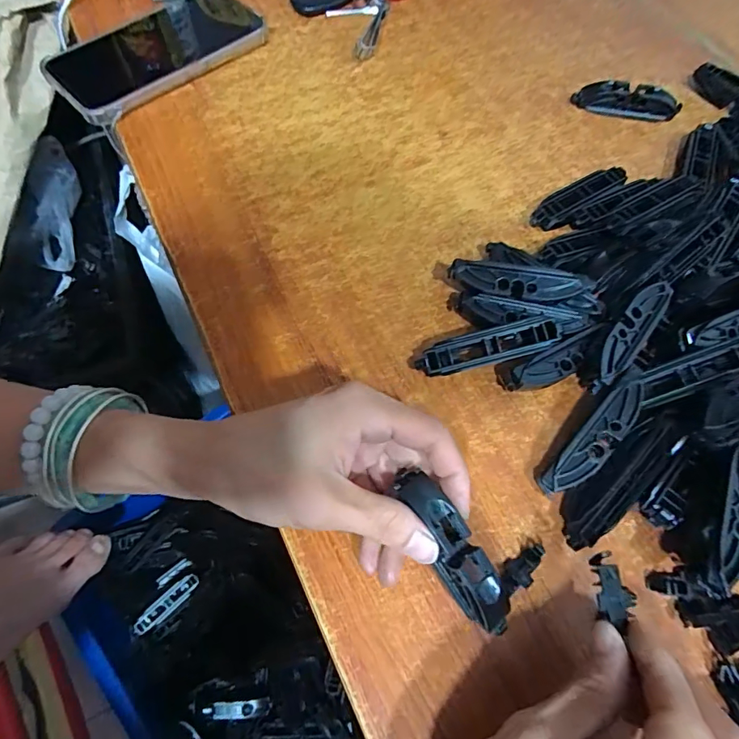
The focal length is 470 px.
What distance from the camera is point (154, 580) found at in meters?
0.534

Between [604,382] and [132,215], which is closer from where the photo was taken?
[604,382]

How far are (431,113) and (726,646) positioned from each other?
14.95 inches

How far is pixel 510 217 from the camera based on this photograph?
32.7 cm

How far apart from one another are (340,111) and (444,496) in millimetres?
309

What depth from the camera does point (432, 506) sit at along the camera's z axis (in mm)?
201

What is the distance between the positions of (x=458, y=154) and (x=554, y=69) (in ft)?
0.443

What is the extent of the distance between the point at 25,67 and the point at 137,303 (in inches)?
12.03

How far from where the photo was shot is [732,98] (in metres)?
0.377

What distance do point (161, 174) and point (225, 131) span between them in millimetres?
60

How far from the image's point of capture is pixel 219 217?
0.319 m

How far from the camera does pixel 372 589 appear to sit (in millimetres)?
223

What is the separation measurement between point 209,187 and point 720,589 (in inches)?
14.34

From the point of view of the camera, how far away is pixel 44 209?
0.669 m

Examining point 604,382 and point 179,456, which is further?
point 604,382

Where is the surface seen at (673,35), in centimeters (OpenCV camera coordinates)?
(26.7, -29.3, 41.2)

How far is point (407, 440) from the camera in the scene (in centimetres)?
20.0

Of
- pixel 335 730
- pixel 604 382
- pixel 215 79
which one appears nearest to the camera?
pixel 604 382

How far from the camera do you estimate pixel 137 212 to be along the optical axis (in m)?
0.657

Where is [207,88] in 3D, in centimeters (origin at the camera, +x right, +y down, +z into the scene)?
(-13.0, -22.5, 37.5)

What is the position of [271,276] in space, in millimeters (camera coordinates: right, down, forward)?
(-63, -59, 299)

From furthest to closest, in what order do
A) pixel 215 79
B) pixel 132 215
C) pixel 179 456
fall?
pixel 132 215 → pixel 215 79 → pixel 179 456

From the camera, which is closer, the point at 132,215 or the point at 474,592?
the point at 474,592
